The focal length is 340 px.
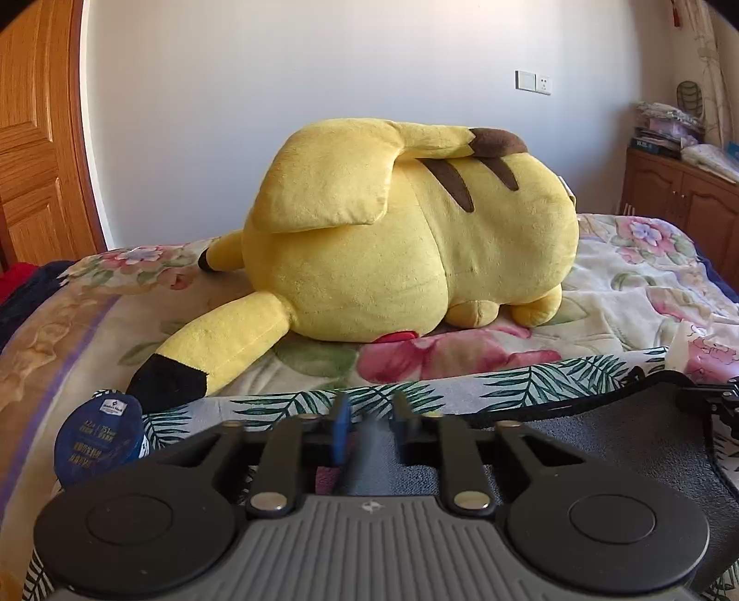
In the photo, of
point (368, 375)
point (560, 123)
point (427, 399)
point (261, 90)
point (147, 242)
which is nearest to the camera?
point (427, 399)

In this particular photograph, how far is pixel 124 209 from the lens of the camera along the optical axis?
47.55 inches

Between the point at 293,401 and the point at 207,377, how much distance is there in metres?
0.08

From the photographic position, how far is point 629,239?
1.947ft

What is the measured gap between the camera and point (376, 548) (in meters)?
0.05

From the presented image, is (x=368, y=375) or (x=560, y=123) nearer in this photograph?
(x=368, y=375)

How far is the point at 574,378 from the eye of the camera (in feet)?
0.88

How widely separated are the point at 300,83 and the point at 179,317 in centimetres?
109.8

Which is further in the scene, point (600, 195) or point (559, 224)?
point (600, 195)

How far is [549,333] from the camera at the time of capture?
376 millimetres

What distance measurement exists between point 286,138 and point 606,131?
1449mm

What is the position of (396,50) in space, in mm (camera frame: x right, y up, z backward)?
(90, 1014, -1000)

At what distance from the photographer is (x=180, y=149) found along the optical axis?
111.6 cm

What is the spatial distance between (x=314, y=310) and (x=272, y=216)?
0.09 metres

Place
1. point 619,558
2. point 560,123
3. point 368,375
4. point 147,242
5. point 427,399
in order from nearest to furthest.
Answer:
point 619,558 < point 427,399 < point 368,375 < point 560,123 < point 147,242

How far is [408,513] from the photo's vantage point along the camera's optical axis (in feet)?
0.19

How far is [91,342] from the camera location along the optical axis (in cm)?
31.9

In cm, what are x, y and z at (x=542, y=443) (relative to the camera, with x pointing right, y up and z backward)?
(4.6, -3.3, -8.0)

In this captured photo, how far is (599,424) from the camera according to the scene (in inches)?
8.51

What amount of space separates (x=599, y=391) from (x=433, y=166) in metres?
0.28

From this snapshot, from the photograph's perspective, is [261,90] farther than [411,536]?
Yes

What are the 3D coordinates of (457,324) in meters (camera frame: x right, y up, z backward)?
(0.094, -0.005, -0.374)

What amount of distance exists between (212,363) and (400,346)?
179 millimetres
